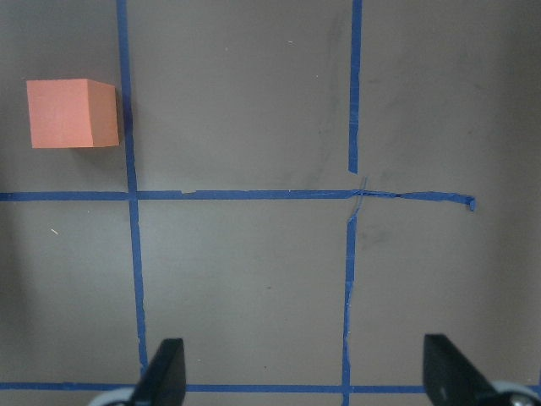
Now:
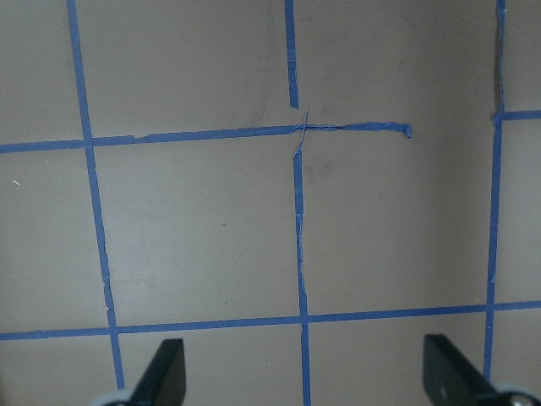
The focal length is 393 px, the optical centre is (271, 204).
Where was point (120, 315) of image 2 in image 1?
hidden
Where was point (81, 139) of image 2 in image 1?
[125, 192]
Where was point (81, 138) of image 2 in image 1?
[126, 190]
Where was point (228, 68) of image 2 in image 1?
[286, 128]
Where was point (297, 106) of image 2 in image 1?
[355, 171]
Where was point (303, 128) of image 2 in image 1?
[360, 194]
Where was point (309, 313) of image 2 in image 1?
[352, 383]
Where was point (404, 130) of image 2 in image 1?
[467, 203]
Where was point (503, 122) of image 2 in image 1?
out of view
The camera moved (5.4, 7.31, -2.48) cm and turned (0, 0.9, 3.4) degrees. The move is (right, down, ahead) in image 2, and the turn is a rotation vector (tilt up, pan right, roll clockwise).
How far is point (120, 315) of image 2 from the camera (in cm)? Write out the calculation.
In image 1: hidden, so can't triangulate
Depth ≈ 50.5 cm
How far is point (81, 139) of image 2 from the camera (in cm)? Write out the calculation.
In image 1: (125, 192)
Lens distortion: small
Corrected for the turn = (125, 192) rotated by (0, -0.9, -3.4) degrees = (117, 201)
Parallax in y = 201 - 139 = 62 px
Pixels from centre = 201 - 204 = -3 px
Depth = (focal length · move down - pixels from centre · move ahead) / parallax = (393 · 7.31 - (-3) · (-2.48)) / 62 = (2872.83 - 7.44) / 62 = 2865.39 / 62 = 46.2 cm
